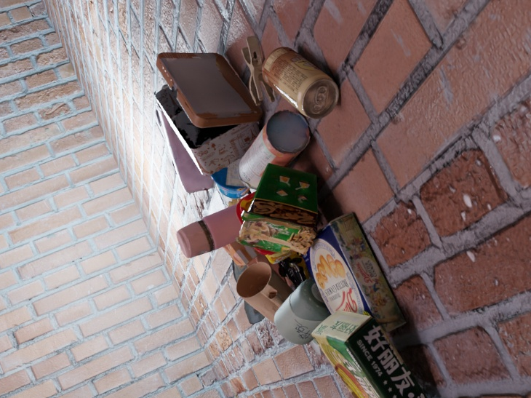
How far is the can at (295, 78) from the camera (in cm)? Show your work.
Edge pixels: (267, 57), (334, 109)
Real span parallel to the image plane ≈ 11.2 cm
Span in the image = √((334 - 267)² + (109 - 57)²) = 85 px
Focal length ≈ 670 px
Depth = focal length · real span / span in the image = 670 · 11.2 / 85 = 88.3 cm
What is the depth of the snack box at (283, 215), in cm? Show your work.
Edge pixels: (274, 164), (274, 254)
Real span parallel to the image plane ≈ 13.8 cm
Span in the image = 254 - 164 = 90 px
Depth = focal length · real span / span in the image = 670 · 13.8 / 90 = 102.7 cm
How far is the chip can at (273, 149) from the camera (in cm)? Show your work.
Edge pixels: (304, 117), (240, 181)
Real span parallel to the image plane ≈ 14.6 cm
Span in the image = √((304 - 240)² + (181 - 117)²) = 91 px
Depth = focal length · real span / span in the image = 670 · 14.6 / 91 = 107.5 cm
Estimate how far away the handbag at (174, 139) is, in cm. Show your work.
Edge pixels: (157, 92), (202, 191)
Real span parallel to the image plane ≈ 23.0 cm
Span in the image = √((202 - 157)² + (191 - 92)²) = 109 px
Depth = focal length · real span / span in the image = 670 · 23.0 / 109 = 141.4 cm
